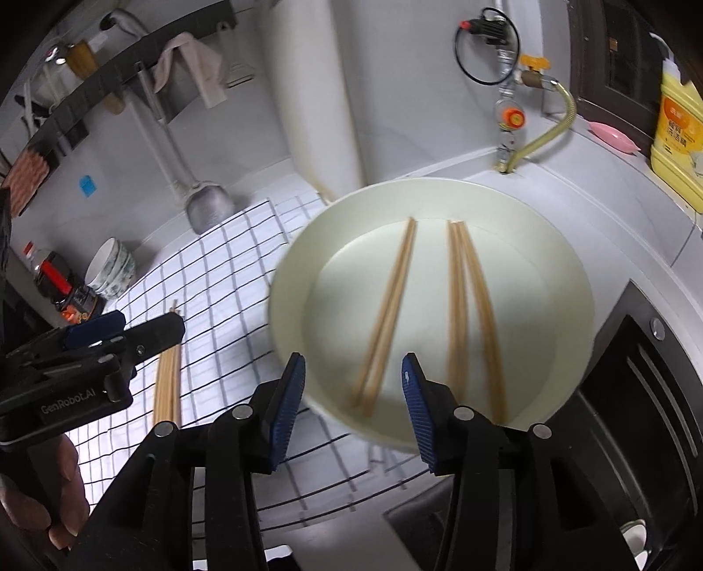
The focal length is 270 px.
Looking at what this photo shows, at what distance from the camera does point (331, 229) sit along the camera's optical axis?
300 millimetres

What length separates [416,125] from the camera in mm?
322

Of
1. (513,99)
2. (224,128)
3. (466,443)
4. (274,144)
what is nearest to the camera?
(466,443)

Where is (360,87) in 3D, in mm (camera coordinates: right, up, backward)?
(9, 250, -248)

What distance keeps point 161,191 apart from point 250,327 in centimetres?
38.7

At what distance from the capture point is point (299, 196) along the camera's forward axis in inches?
17.26

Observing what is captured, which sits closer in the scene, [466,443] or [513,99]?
[466,443]

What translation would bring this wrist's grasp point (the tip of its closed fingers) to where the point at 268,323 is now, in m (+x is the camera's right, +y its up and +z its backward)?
(-0.068, 0.017, -0.077)

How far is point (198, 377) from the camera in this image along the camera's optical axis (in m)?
0.28

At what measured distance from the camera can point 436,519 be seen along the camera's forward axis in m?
0.16

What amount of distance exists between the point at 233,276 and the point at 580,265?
42.9 centimetres

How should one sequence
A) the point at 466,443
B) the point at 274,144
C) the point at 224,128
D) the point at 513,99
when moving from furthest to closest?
the point at 274,144 → the point at 224,128 → the point at 513,99 → the point at 466,443

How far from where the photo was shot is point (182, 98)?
0.984 feet

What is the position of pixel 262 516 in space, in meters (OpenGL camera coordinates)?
(-0.082, -0.200, -0.177)

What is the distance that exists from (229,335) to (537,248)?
1.240 feet

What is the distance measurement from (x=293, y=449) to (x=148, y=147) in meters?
0.56

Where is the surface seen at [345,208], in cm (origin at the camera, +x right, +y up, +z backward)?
(-0.8, 10.3, -30.0)

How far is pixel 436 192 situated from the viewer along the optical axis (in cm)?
29.9

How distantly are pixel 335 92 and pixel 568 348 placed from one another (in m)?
0.34

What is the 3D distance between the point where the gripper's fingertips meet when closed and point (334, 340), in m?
0.13

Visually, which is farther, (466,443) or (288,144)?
(288,144)

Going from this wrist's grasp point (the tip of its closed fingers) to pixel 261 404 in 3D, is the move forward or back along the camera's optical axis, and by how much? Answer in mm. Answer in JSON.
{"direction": "back", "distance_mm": 47}

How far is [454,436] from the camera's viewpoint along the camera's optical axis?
0.07m

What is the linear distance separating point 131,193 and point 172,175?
0.10m

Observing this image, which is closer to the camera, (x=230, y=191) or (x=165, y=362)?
(x=165, y=362)

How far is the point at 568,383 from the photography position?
0.14 m

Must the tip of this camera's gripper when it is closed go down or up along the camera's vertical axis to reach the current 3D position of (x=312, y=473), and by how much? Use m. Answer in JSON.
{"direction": "down", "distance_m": 0.118}
